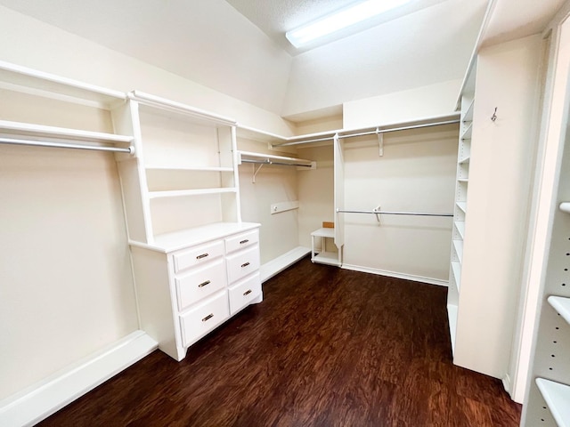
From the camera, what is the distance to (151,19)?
5.60 ft

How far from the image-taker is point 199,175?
2369 millimetres

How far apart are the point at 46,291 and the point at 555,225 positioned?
2.52m

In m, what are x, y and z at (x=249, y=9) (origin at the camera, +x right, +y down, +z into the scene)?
(-0.31, -1.77, 2.00)

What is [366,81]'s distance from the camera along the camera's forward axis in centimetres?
277

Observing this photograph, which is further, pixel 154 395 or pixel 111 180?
pixel 111 180

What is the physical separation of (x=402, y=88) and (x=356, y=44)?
2.41 feet

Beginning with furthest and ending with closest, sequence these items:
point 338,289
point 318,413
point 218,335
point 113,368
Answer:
point 338,289 → point 218,335 → point 113,368 → point 318,413

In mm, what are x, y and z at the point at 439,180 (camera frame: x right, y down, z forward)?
(1821, -394, 2713)

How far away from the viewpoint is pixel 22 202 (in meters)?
1.39

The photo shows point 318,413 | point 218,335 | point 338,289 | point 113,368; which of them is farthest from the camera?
point 338,289

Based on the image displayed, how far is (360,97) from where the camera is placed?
2.97 metres

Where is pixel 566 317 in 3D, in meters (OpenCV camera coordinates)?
(0.71, 0.26, 0.58)

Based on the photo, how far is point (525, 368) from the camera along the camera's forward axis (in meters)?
1.30

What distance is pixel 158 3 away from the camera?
1656mm

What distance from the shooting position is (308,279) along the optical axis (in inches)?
121

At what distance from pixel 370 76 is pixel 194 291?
2.95 meters

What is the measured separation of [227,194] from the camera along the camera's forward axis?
2555mm

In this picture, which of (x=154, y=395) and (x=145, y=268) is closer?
(x=154, y=395)

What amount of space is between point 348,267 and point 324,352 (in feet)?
5.76

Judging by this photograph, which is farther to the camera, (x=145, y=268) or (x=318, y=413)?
(x=145, y=268)

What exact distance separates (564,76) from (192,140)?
8.32 feet

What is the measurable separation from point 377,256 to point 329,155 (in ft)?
5.77
